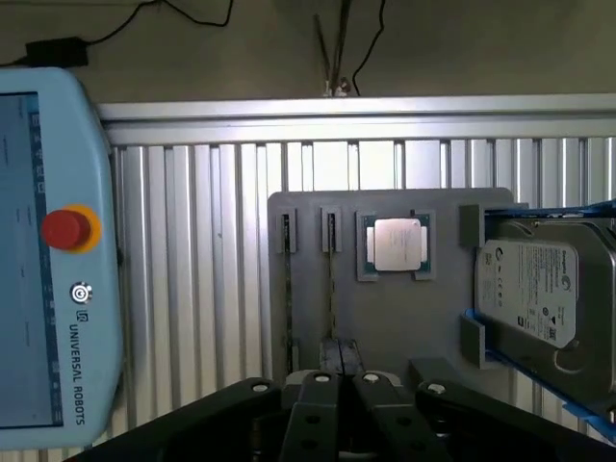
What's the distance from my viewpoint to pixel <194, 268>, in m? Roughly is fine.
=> Depth: 0.33 m.
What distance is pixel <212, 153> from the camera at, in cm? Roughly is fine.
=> Depth: 33 cm.
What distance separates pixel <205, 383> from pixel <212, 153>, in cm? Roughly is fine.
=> It comes to 20 cm.
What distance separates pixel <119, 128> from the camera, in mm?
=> Maybe 330 mm.
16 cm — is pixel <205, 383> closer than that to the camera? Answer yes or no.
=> No
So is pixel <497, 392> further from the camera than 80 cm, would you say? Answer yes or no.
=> No
